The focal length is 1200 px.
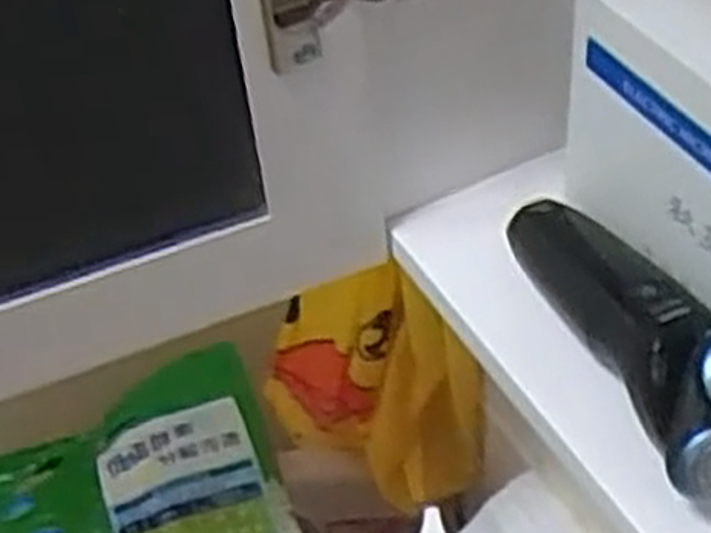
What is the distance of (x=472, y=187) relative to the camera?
544 mm

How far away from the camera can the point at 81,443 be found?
33.50 inches

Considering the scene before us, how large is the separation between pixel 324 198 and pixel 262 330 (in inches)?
14.44

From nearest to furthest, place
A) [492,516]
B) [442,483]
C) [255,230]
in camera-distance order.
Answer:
[255,230] → [492,516] → [442,483]

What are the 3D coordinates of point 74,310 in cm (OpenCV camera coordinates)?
(-11.2, 1.7, 48.5)

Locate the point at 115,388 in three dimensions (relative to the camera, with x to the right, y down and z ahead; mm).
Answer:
(-165, 84, 839)

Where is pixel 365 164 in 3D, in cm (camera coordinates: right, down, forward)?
(0.4, -4.4, 51.5)

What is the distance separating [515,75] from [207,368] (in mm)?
398

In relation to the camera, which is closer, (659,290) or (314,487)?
(659,290)

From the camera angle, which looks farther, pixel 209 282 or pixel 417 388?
pixel 417 388

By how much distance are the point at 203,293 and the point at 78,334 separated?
0.053 meters

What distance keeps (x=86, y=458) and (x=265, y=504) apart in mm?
142

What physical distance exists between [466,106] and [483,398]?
1.151 ft

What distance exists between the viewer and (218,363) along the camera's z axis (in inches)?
32.82

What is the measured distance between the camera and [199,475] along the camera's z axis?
2.598ft

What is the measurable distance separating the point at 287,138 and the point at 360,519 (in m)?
0.470

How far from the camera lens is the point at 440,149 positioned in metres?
0.525

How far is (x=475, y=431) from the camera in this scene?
2.752 feet

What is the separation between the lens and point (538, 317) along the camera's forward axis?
1.803 ft

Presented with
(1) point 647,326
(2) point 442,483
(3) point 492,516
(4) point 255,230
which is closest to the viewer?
(1) point 647,326

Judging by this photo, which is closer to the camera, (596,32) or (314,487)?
(596,32)

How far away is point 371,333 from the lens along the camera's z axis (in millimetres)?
787

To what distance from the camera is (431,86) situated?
1.622 feet
